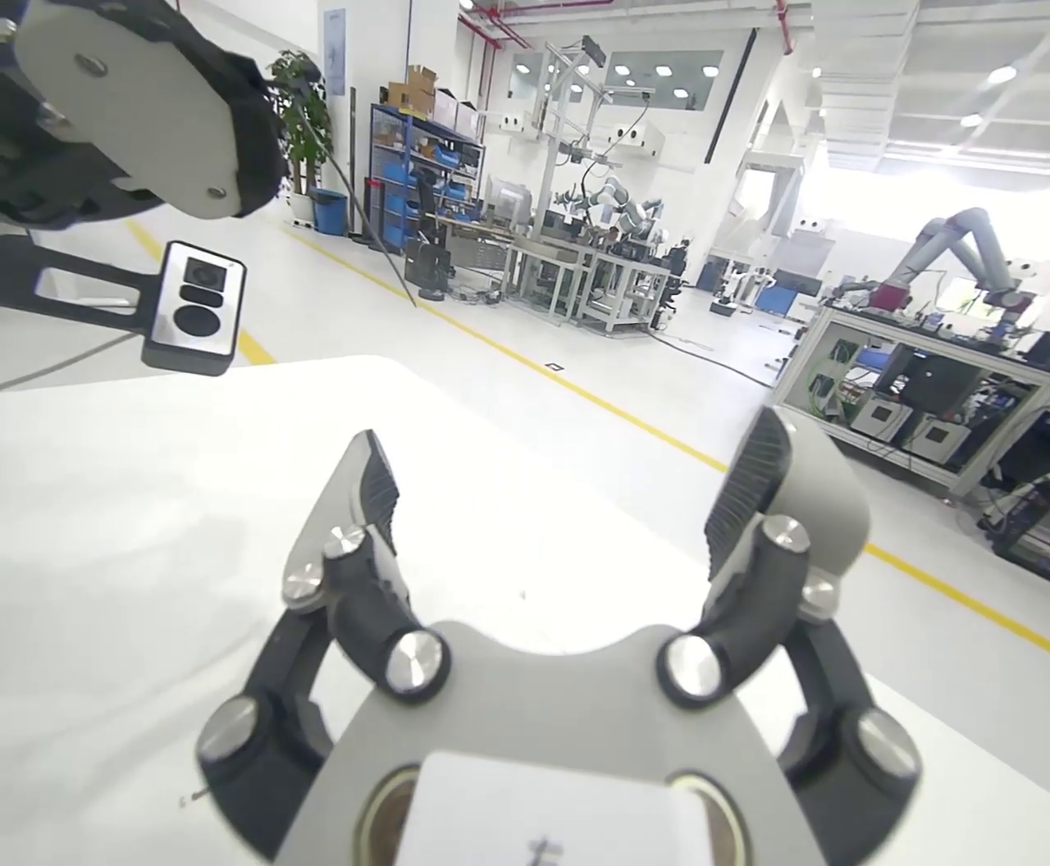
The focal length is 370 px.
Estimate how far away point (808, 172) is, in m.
5.865
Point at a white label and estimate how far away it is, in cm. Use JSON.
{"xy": [476, 810], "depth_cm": 4.4}
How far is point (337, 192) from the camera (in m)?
4.505
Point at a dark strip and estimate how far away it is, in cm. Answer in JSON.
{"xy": [752, 37], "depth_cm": 517.7}
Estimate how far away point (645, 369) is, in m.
3.350
